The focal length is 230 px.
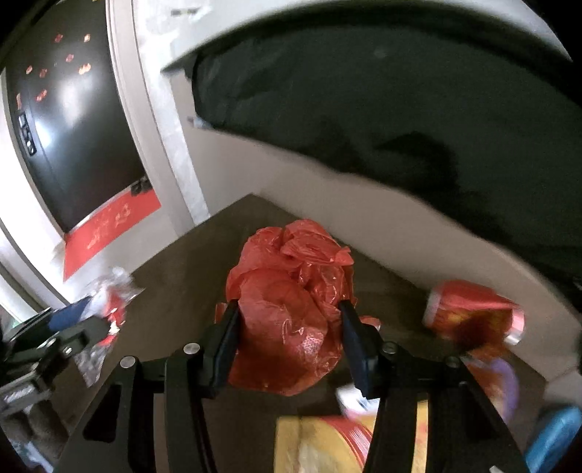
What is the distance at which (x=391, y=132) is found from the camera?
151 millimetres

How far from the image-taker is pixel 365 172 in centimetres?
20.1

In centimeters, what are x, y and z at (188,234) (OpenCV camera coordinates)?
(-16.4, -0.4, 33.6)

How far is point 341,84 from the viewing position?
0.159 meters

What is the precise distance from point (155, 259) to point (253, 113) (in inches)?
10.11

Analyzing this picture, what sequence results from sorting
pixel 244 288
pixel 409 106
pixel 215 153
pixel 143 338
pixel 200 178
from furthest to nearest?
1. pixel 200 178
2. pixel 215 153
3. pixel 143 338
4. pixel 409 106
5. pixel 244 288

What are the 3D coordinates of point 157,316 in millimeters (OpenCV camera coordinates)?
(-167, 97, 233)

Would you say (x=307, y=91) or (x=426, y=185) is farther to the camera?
(x=307, y=91)

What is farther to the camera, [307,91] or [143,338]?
[143,338]

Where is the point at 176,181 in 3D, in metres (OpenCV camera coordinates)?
(-0.340, -0.166, 0.599)

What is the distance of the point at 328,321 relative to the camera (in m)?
0.098

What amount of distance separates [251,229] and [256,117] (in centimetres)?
16.1

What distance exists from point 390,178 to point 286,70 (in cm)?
15.3

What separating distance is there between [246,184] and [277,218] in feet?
0.405

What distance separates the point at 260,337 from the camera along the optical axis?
0.092m

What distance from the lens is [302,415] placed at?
0.500 ft

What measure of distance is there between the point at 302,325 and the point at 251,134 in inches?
11.37

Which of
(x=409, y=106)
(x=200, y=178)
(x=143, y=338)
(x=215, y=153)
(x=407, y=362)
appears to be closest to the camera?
(x=407, y=362)

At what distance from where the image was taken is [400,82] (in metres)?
0.123

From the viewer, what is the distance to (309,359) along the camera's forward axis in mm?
91

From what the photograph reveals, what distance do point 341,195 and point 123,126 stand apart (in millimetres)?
1927

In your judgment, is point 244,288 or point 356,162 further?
point 356,162

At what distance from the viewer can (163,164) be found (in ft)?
1.777
